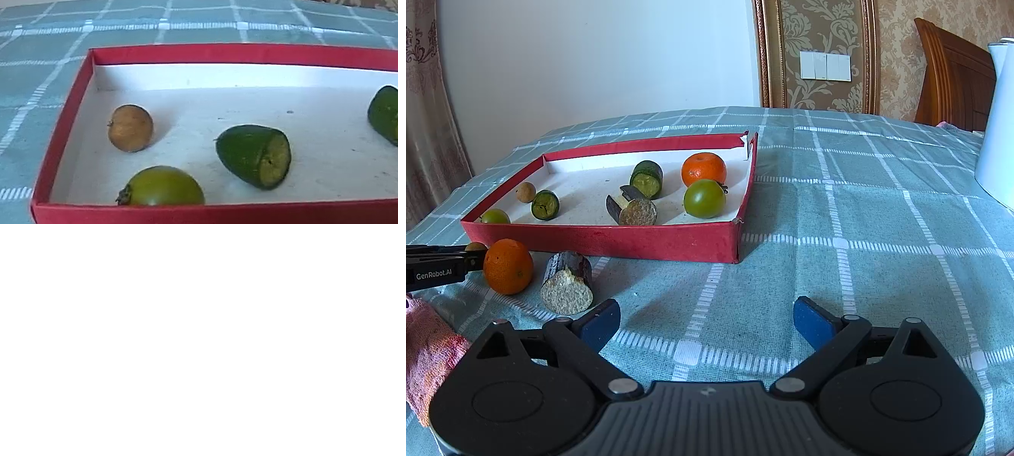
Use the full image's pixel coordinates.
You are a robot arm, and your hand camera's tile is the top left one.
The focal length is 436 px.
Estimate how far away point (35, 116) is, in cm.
29.2
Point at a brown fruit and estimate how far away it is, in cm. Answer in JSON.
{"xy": [132, 128], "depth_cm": 23.7}
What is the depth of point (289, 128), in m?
0.275
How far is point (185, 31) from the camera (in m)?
0.466
